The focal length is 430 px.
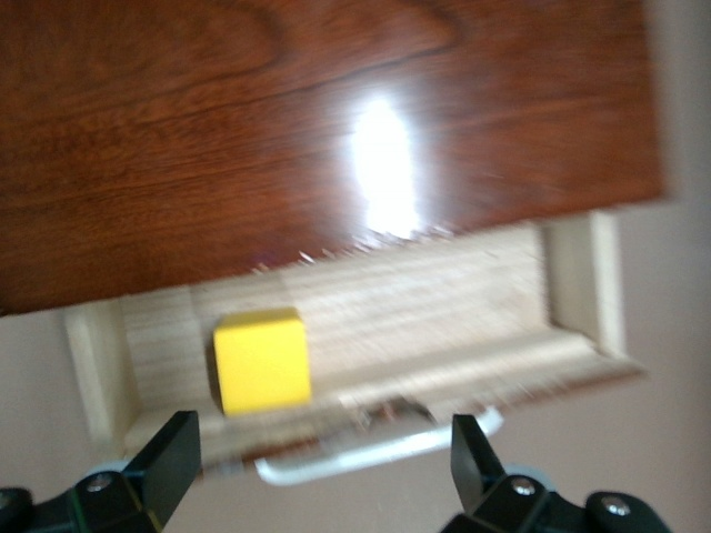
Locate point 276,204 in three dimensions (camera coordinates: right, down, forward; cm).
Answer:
(-3.8, -2.9, 19.9)

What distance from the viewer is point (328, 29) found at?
0.651ft

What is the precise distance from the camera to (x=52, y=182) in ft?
0.596

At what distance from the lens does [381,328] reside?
301mm

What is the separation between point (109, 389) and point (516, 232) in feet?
0.921

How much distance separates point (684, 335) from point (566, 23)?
44.5cm

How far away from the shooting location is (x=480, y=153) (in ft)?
0.711

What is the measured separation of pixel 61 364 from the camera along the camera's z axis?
32.1cm

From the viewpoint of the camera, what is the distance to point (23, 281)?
0.598 ft

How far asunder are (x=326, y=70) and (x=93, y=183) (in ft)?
0.377

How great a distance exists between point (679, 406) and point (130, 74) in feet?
2.064

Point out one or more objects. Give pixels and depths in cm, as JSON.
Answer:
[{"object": "drawer", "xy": [444, 301], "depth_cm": 30.8}, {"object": "block", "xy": [261, 361], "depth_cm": 24.6}]

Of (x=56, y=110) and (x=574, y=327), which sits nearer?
(x=56, y=110)

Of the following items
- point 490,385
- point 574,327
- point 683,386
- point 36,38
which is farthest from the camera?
point 683,386

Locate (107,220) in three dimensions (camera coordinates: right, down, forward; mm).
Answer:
(-110, -21, 186)

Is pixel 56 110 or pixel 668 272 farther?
pixel 668 272

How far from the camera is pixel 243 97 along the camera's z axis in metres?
0.194

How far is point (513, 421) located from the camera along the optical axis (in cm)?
46.5
